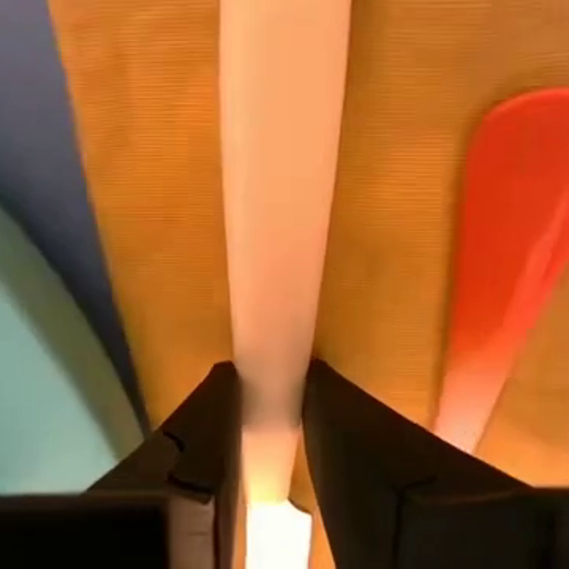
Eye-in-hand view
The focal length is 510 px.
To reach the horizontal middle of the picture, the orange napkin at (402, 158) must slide left.
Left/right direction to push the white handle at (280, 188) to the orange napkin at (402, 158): right.
